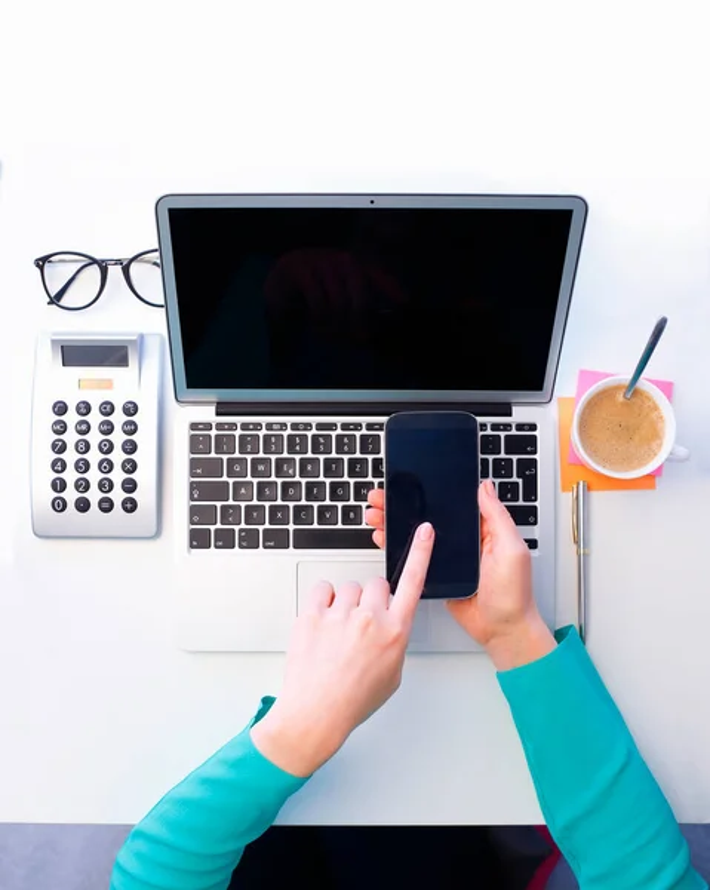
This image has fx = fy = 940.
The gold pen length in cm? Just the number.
13

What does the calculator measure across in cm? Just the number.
10

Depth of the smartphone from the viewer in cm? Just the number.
72

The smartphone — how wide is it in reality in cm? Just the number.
7

